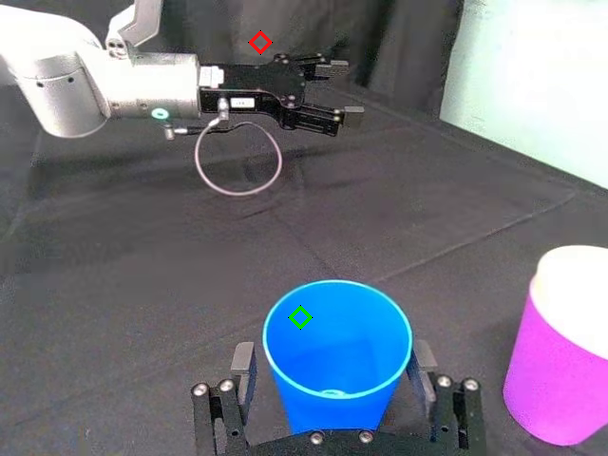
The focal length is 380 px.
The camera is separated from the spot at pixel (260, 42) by 735 mm.
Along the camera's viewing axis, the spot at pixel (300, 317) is 189 mm out.
